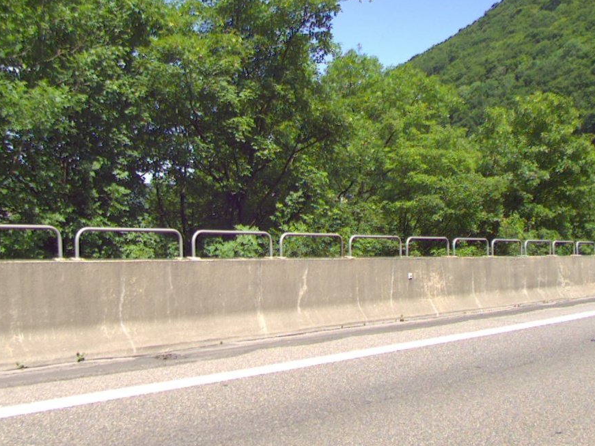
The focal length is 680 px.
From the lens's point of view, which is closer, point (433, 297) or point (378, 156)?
point (433, 297)

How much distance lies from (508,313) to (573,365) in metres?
6.67

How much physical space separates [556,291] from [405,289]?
7.25 metres

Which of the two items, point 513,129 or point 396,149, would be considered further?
point 513,129

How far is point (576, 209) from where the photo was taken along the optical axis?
127ft

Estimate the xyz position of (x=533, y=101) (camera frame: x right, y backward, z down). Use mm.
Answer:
(10842, -33710, -5420)

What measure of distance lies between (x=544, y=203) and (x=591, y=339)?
2215 cm

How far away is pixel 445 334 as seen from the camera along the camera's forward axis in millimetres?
11336

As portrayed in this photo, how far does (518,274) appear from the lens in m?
17.5

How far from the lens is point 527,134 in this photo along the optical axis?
33.3 meters

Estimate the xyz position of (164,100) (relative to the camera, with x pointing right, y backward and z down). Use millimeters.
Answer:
(-3556, -17827, -3155)

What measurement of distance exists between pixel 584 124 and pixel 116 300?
3170 cm

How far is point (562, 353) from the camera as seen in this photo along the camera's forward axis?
9.72m

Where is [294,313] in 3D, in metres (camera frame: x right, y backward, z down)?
(-0.06, -11.05, 1.41)

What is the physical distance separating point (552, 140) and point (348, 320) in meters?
24.2

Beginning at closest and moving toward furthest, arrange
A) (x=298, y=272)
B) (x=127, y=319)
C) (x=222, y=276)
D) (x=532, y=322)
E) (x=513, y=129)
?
1. (x=127, y=319)
2. (x=222, y=276)
3. (x=298, y=272)
4. (x=532, y=322)
5. (x=513, y=129)

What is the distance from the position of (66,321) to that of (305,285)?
4.52 metres

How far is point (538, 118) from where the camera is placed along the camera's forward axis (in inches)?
1317

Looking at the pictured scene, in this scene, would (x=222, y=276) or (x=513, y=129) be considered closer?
(x=222, y=276)

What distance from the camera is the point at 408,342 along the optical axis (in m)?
10.3

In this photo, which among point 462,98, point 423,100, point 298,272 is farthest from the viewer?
point 462,98

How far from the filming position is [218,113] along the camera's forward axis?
21635 mm

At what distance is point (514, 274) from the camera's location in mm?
17351
